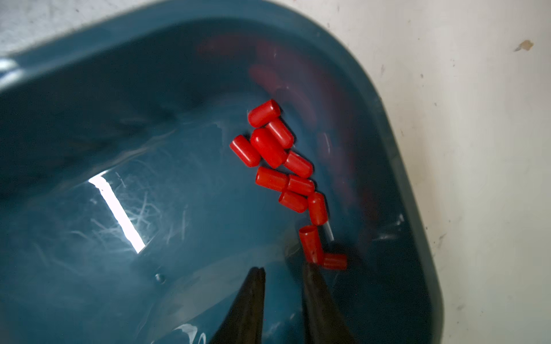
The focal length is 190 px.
**Question:** How far forward of the tool tip is the screw protection sleeves, along the tool axis?
A: 7.3 centimeters
B: 4.3 centimeters
**Answer:** B: 4.3 centimeters

**Question:** Sideways, where's the screw protection sleeves compared to the fingertips?
**Answer:** Left: 0.3 centimeters

